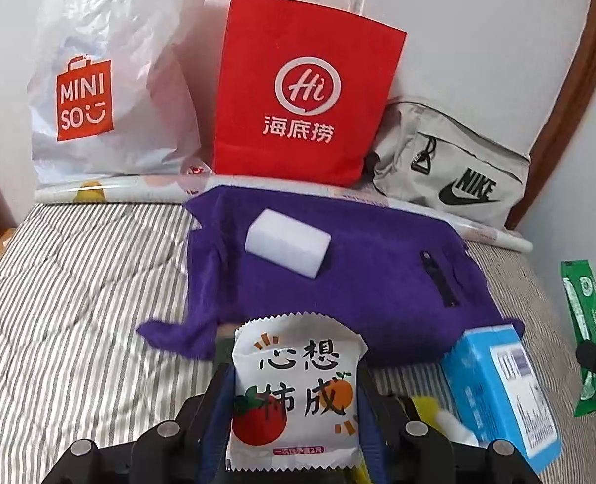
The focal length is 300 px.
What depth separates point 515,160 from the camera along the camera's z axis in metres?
0.466

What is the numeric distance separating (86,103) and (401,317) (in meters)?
0.436

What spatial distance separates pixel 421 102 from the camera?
1.345 feet

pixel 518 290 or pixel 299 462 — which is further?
pixel 518 290

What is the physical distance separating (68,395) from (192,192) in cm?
26.6

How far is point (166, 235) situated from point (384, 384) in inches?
11.21

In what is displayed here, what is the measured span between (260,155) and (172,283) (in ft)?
0.759

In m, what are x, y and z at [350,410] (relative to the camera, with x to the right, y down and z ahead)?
(0.020, 0.060, 0.096)

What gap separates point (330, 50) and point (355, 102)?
8.3 centimetres

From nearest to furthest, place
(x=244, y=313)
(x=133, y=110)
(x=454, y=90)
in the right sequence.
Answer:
(x=244, y=313), (x=133, y=110), (x=454, y=90)

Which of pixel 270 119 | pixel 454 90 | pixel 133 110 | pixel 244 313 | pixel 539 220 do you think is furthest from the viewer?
pixel 539 220

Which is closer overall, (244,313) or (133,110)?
(244,313)

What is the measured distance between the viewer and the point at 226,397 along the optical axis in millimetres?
91

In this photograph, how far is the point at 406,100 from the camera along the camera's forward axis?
0.418 meters

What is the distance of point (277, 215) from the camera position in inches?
13.20

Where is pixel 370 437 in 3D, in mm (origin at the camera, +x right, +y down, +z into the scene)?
(23, 59, 77)

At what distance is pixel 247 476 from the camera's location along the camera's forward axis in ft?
0.395

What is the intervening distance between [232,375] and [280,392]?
0.019 meters

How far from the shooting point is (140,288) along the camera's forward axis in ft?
0.881

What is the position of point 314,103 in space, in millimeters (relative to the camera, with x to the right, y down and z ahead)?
(22, -189, 380)

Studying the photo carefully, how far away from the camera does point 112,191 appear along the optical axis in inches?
13.12

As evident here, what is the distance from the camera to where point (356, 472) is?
0.170 m

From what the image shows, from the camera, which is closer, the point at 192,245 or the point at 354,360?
the point at 354,360
